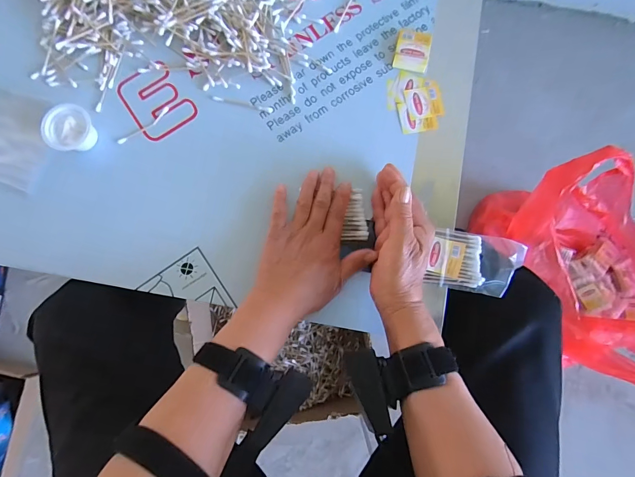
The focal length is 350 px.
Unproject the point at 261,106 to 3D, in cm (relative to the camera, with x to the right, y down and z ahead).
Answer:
(-6.8, -16.1, 42.3)

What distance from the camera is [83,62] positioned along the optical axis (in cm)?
42.4

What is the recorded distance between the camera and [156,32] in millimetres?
416

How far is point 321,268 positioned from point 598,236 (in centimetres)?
73.4

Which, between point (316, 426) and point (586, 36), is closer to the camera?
point (316, 426)

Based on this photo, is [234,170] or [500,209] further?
[500,209]

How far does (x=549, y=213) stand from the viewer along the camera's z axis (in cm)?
63.0

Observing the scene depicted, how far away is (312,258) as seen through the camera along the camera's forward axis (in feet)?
1.181

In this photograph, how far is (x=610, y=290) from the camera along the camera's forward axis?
29.39 inches

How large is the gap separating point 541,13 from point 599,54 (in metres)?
0.206

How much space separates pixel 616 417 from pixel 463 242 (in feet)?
2.608

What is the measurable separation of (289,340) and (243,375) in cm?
46.0

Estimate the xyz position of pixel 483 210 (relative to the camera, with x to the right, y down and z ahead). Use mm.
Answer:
(384, -65, 803)

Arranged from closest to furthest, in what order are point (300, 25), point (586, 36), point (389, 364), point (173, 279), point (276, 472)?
point (389, 364)
point (173, 279)
point (300, 25)
point (276, 472)
point (586, 36)

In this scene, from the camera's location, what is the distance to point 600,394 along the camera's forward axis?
32.09 inches

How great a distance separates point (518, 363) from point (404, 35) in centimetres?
39.2

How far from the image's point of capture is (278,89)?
1.397ft

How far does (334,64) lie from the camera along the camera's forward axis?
1.419 feet

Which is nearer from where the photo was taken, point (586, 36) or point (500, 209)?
point (500, 209)

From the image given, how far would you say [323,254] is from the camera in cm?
36.5

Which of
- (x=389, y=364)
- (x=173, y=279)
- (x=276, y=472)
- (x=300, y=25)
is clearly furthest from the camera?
(x=276, y=472)

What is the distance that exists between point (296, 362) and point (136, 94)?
0.556 meters

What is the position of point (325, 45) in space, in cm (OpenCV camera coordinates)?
(1.1, -24.2, 43.6)
